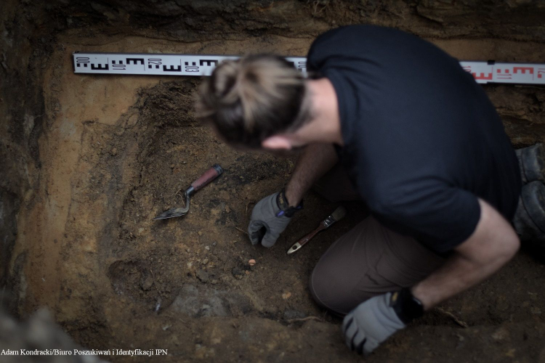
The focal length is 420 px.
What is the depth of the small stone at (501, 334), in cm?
208.2
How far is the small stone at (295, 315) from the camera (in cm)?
248.8
